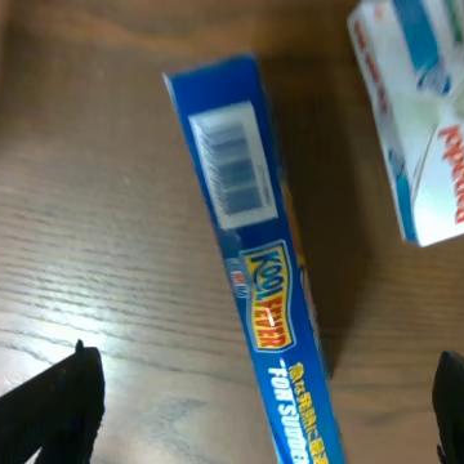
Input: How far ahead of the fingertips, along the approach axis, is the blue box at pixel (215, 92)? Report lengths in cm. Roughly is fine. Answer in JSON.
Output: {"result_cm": 5}
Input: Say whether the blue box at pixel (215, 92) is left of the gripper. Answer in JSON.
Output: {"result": true}
